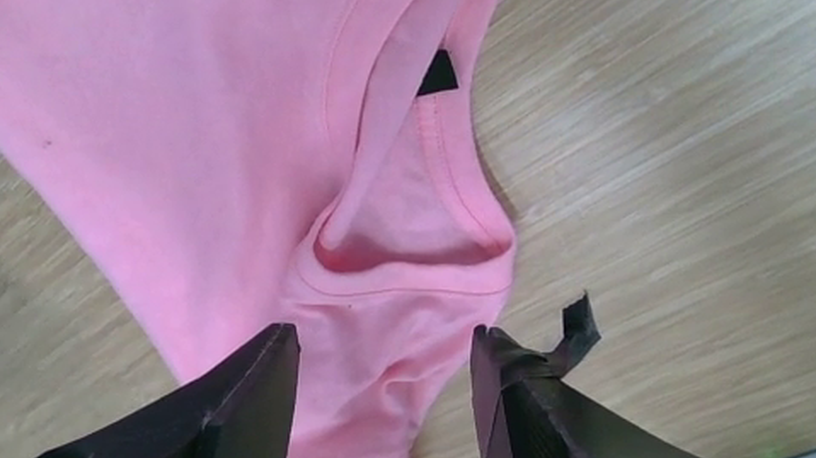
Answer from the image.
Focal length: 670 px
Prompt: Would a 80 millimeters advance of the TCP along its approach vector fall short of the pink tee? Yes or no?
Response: yes

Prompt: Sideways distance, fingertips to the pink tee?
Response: left 76 millimeters

